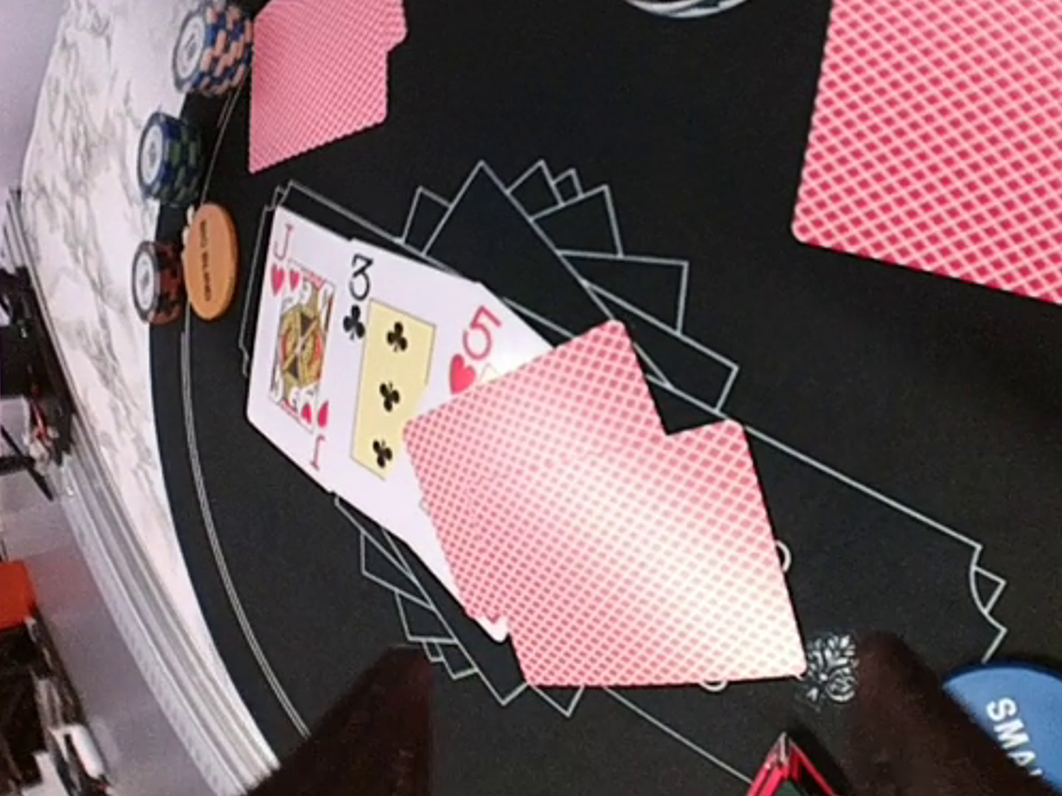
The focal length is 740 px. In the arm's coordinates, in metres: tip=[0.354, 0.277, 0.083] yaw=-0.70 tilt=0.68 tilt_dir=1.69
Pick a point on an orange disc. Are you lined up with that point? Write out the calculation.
Orange disc: pixel (210, 250)
Going straight down, the gripper lands at: (803, 539)
Gap right in the picture: about -0.249 m
Gap up in the picture: about 0.077 m
Picture right, in the arm's axes = (cos(yaw), sin(yaw)) = (cos(-0.70), sin(-0.70)) = (0.765, -0.644)
Picture up, in the arm's axes = (-sin(yaw), cos(yaw)) = (0.644, 0.765)
Move = gap right * picture right + gap up * picture up = -0.249 * (0.765, -0.644) + 0.077 * (0.644, 0.765) = (-0.141, 0.219) m
New position = tip + move = (0.354, 0.277) + (-0.141, 0.219) = (0.213, 0.496) m
Length of the move = sqrt((-0.141)^2 + 0.219^2) = 0.260 m
Lined up (within 0.02 m)? 0.260 >= 0.02, so no
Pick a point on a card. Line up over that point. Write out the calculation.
Card: pixel (291, 408)
Going straight down, the gripper lands at: (803, 539)
Gap right in the picture: about -0.192 m
Gap up in the picture: about 0.015 m
Picture right, in the arm's axes = (cos(yaw), sin(yaw)) = (cos(-0.70), sin(-0.70)) = (0.765, -0.644)
Picture up, in the arm's axes = (-sin(yaw), cos(yaw)) = (0.644, 0.765)
Move = gap right * picture right + gap up * picture up = -0.192 * (0.765, -0.644) + 0.015 * (0.644, 0.765) = (-0.137, 0.135) m
New position = tip + move = (0.354, 0.277) + (-0.137, 0.135) = (0.217, 0.412) m
Length of the move = sqrt((-0.137)^2 + 0.135^2) = 0.192 m
Lined up before moving (within 0.02 m)? 0.192 >= 0.02, so no
